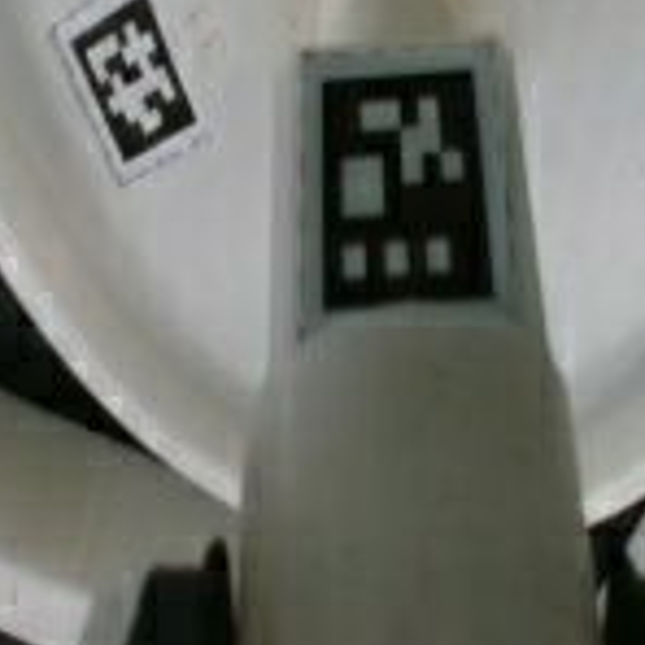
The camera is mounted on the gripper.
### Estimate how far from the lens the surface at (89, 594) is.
189 mm

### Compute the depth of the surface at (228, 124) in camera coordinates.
156 mm

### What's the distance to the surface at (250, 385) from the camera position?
189 mm

